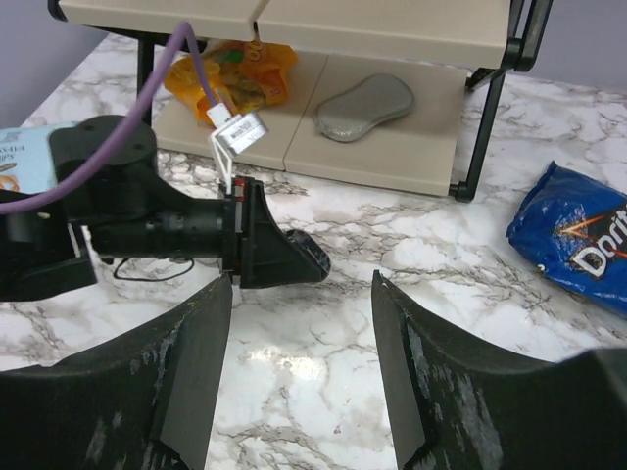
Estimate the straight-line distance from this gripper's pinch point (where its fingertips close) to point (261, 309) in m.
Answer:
0.334

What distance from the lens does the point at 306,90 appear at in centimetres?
61.6

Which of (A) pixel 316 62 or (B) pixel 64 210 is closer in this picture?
(B) pixel 64 210

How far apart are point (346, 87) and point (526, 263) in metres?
0.370

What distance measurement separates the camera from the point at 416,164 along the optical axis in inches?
20.36

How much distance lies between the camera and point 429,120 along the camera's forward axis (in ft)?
1.828

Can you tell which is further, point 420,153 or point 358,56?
point 358,56

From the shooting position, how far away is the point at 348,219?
52.1 centimetres

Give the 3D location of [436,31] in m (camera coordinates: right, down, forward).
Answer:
(0.106, -0.181, 0.336)

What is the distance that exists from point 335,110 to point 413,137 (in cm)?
12.1

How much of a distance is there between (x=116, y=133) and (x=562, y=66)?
2.165 ft

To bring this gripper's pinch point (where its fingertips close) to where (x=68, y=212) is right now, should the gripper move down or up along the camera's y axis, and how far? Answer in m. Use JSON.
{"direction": "up", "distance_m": 0.038}

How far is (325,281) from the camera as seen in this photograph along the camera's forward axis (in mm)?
481

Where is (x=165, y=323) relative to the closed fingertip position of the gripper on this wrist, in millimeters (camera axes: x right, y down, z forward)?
(-33, 3, -50)

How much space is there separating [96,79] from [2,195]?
54.6 cm

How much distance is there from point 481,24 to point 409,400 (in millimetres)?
355

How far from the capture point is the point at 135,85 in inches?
27.56

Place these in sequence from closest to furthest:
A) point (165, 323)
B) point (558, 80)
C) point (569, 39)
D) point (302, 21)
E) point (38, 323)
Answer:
point (165, 323), point (302, 21), point (38, 323), point (569, 39), point (558, 80)

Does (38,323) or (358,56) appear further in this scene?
(358,56)

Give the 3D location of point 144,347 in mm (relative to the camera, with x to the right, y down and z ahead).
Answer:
(-37, 24, 83)

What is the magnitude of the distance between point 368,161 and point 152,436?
48.6cm

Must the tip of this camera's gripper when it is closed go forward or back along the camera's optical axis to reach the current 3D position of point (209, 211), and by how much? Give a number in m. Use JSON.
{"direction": "forward", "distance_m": 0.183}

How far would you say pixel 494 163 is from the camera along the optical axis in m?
0.546

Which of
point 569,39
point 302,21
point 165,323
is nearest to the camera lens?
point 165,323

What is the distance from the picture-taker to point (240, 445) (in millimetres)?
400

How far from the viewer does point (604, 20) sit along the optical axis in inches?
20.93

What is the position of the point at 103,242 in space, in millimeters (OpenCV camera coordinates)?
(-176, 4, 317)
